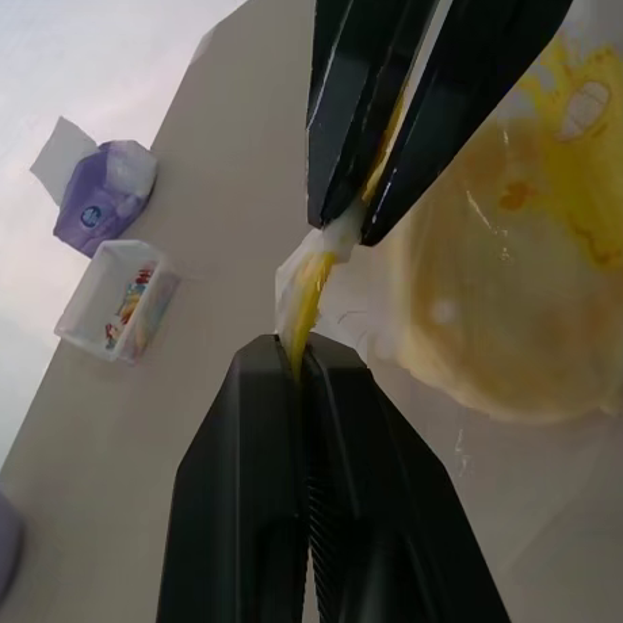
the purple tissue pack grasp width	9.2 centimetres
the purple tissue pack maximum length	14.7 centimetres
